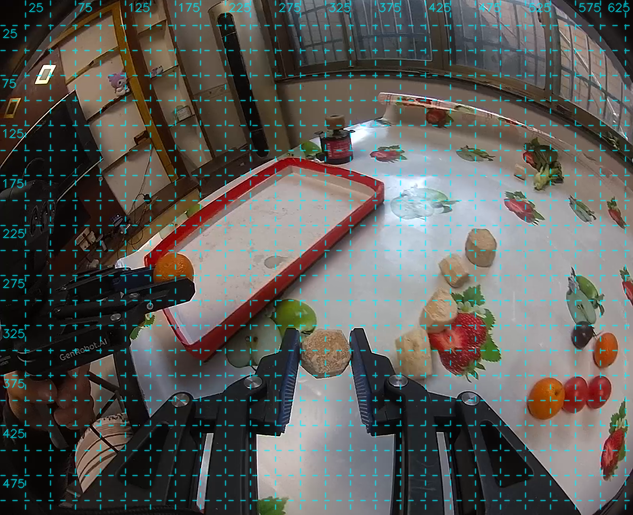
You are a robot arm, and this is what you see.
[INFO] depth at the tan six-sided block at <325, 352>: 112 millimetres.
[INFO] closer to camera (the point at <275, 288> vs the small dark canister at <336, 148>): The point at <275, 288>.
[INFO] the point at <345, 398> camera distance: 170 millimetres.
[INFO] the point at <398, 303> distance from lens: 217 millimetres.
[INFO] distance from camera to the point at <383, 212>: 307 millimetres.
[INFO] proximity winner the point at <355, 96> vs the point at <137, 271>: The point at <137, 271>.
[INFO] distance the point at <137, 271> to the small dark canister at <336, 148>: 372 millimetres.
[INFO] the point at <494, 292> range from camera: 202 millimetres.
